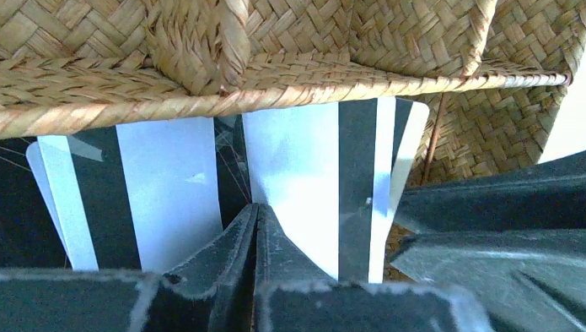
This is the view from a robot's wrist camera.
distance from camera to pixel (x=416, y=130)? I need it in millimetres.
~156 millimeters.

Give me the depth of pixel (x=420, y=259). I need it in millimetres.
~119 millimeters.

What's the depth to pixel (x=346, y=158)? I need it in millimetres.
~146 millimeters.

How far back from the lens is pixel (x=11, y=159)? I need it in millimetres.
~101 millimeters.

Estimate the distance between the camera and pixel (x=501, y=274). I need it in millimetres.
~116 millimeters.

Q: distance between pixel (x=416, y=130) and pixel (x=11, y=159)? I need it in millimetres.
~146 millimeters.

